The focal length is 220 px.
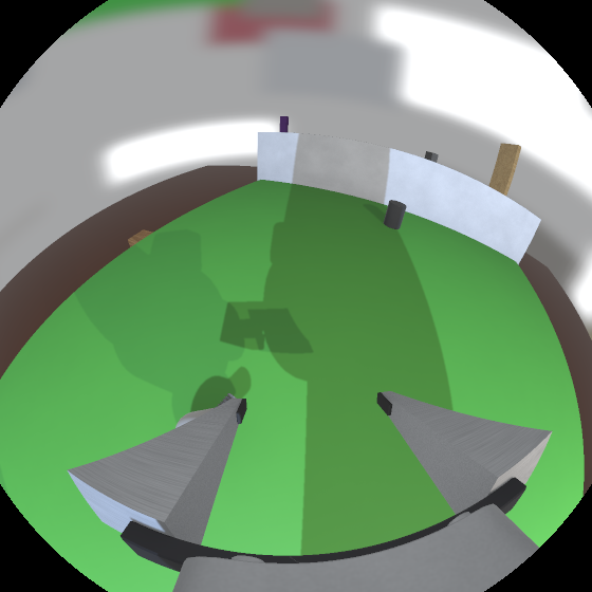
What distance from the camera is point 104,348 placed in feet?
0.47

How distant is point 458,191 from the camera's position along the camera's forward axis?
351 millimetres

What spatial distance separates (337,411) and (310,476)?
0.05 metres

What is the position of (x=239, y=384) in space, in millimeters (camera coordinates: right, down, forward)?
(-40, 63, 143)

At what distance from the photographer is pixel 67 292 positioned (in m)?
1.21

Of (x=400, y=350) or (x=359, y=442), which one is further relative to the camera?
(x=400, y=350)

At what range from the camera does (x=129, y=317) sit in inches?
6.86

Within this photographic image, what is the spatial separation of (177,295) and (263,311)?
0.310 ft

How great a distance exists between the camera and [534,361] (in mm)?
150

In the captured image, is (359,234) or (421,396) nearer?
(421,396)

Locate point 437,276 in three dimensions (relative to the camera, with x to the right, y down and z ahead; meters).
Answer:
(0.194, -0.027, 0.256)

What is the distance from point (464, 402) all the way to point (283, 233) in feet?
0.98

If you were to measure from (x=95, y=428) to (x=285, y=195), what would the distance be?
0.49 meters

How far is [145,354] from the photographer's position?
0.15 metres

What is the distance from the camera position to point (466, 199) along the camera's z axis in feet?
1.15

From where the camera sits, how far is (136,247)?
26.7cm

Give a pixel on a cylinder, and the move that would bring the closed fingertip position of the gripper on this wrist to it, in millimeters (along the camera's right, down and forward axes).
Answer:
[394, 215], offset (163, -190, 241)

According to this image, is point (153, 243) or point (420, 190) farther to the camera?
point (420, 190)
